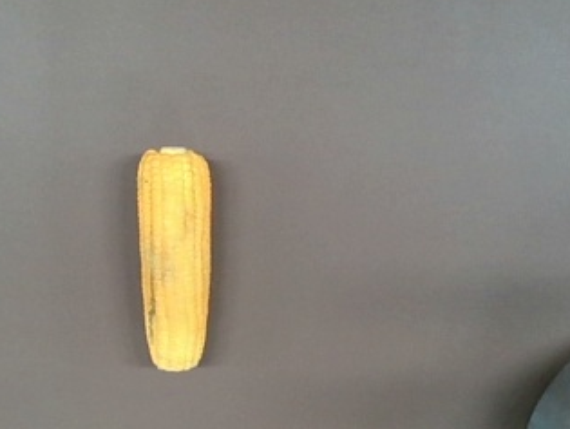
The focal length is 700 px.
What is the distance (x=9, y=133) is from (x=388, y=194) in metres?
0.274

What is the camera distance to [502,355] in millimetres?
546

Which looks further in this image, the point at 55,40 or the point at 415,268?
the point at 415,268

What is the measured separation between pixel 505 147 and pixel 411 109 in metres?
0.075

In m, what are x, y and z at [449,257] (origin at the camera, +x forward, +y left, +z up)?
(0.533, -0.122, -0.033)

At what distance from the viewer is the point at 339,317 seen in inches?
20.81

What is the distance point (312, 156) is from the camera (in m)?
0.514

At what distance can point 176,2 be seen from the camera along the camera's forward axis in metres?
0.492

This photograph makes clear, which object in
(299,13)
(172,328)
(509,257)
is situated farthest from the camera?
(509,257)

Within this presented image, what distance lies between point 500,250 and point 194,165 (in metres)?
0.238

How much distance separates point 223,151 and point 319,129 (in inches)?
2.76

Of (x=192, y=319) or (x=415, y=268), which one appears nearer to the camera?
(x=192, y=319)

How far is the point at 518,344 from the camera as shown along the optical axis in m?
0.546

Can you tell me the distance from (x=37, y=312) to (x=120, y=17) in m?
0.219

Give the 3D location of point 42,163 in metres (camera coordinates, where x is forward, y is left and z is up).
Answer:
(0.493, 0.173, 0.036)

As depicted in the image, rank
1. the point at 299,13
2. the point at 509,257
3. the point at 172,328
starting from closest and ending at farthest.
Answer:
1. the point at 172,328
2. the point at 299,13
3. the point at 509,257

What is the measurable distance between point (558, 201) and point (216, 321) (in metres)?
0.268

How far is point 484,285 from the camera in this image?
53.8 centimetres

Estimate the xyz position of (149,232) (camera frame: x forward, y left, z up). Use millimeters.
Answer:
(463, 91, -12)

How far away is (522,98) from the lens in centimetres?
52.6

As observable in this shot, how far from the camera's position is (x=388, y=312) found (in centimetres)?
53.2

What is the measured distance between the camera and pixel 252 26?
0.500 metres

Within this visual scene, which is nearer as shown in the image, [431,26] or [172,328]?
[172,328]
